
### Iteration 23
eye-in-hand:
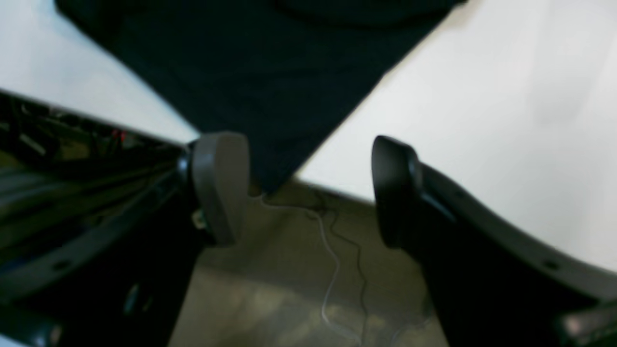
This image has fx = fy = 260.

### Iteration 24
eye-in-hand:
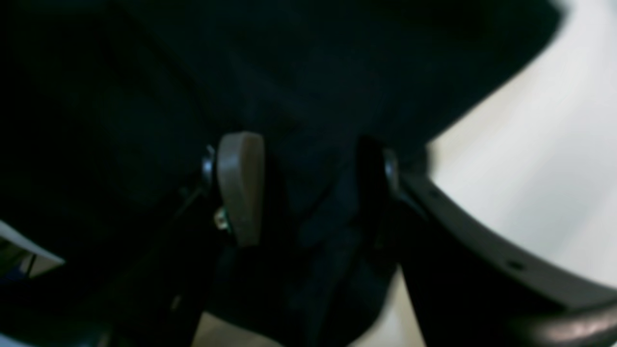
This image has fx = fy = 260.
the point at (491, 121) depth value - 15.6 cm
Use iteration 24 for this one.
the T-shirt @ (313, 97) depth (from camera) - 12.0 cm
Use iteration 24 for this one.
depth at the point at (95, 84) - 10.7 cm
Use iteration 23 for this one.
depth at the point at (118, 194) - 36.7 cm
